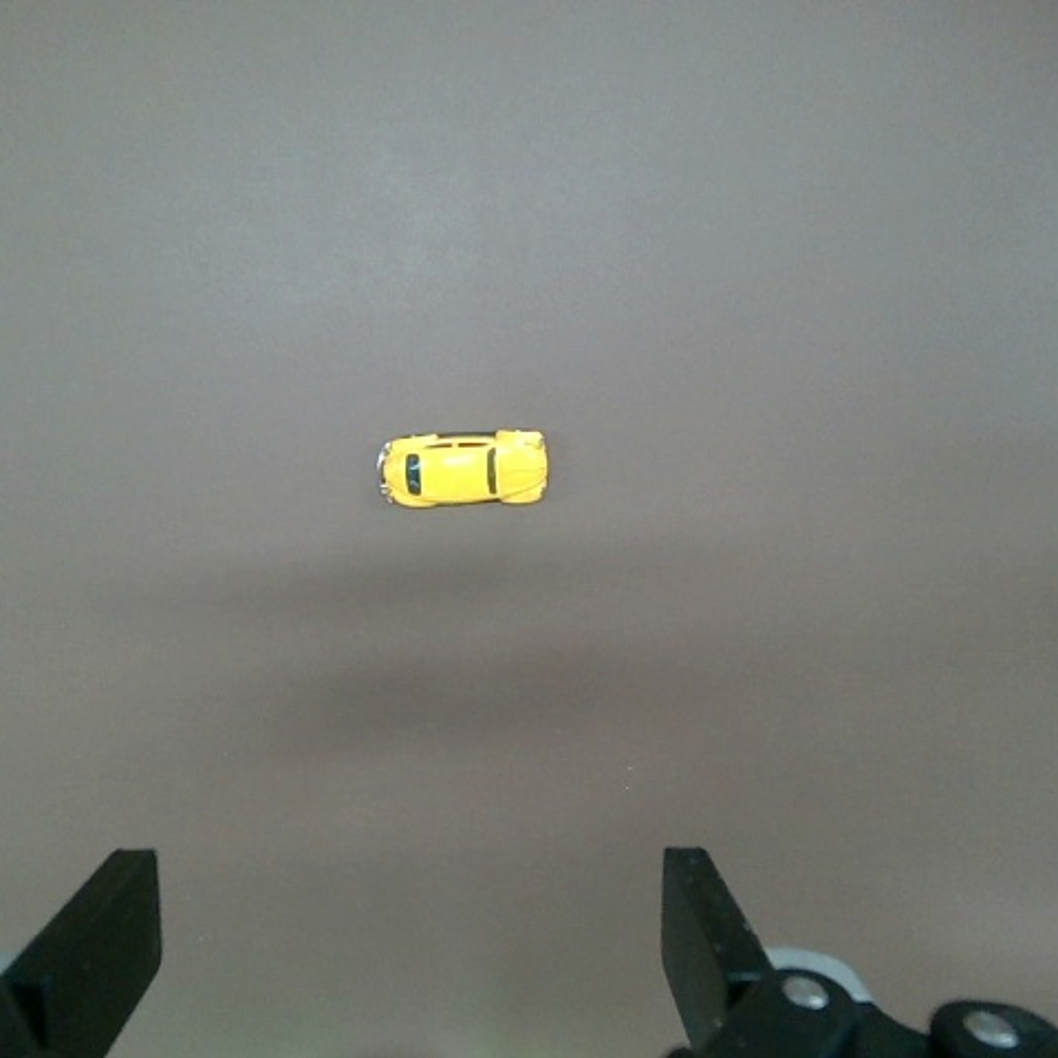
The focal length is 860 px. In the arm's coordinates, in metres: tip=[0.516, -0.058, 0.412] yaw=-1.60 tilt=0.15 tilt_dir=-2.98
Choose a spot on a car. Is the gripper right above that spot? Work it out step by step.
Car: at (424, 468)
Going straight down, the gripper lands at: (433, 497)
Error right in the image: about -0.006 m
Error up in the image: about 0.019 m
Image right, in the arm's axes = (cos(yaw), sin(yaw)) = (cos(-1.60), sin(-1.60)) = (-0.029, -1.000)
Image up, in the arm's axes = (-sin(yaw), cos(yaw)) = (1.000, -0.029)
Move = error right * image right + error up * image up = -0.006 * (-0.029, -1.000) + 0.019 * (1.000, -0.029) = (0.019, 0.005) m
New position = tip + move = (0.516, -0.058) + (0.019, 0.005) = (0.535, -0.053) m
Length of the move = sqrt(0.019^2 + 0.005^2) = 0.01965 m
Lined up (within 0.02 m)? 0.01965 < 0.02, so yes
